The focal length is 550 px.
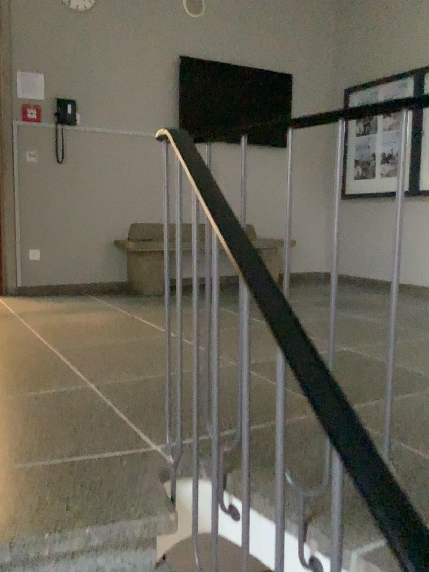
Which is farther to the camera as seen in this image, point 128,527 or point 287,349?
point 128,527

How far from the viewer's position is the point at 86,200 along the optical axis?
15.9ft

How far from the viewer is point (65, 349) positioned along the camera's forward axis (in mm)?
2804

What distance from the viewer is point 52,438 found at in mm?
1713

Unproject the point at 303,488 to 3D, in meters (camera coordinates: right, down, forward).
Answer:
(0.23, 0.53, 1.46)

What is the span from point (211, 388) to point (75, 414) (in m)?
0.93

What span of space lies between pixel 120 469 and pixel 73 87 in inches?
156

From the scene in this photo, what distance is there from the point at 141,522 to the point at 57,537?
0.19 m

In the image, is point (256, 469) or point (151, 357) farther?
point (151, 357)

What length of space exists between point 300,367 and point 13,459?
1.15 meters

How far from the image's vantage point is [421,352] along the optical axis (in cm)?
278

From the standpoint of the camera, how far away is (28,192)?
4611 mm

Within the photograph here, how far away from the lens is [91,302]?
4.39 m

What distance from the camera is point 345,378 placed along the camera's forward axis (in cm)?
245

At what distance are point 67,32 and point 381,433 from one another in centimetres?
423

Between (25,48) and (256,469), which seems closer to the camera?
(256,469)

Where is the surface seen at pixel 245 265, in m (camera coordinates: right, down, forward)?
(0.05, -0.03, 0.90)

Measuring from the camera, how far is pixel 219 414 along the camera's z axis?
1.77 m

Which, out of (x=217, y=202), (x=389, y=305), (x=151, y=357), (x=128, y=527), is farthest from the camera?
(x=151, y=357)

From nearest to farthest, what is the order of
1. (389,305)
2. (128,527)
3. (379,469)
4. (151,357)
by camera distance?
(379,469) → (389,305) → (128,527) → (151,357)

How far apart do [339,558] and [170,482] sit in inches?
21.6

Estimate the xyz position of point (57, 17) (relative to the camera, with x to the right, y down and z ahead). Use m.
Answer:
(-1.30, -2.23, 4.54)

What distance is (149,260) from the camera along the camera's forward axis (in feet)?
15.8
